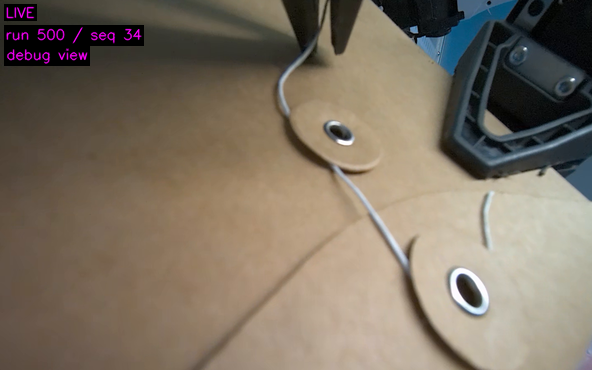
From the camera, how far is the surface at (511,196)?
The surface at (511,196) lies at roughly 7.0 cm from the camera.

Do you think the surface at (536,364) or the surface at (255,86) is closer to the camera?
Of the surface at (536,364) and the surface at (255,86), nearest the camera position is the surface at (536,364).

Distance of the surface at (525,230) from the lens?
In this image, the depth of the surface at (525,230) is roughly 6.3 cm.

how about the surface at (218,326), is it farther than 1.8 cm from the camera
Yep.

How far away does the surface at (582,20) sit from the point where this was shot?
Looking through the camera, the surface at (582,20) is about 9.8 cm away.

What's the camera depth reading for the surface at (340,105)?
The surface at (340,105) appears at a camera distance of 7.3 cm.

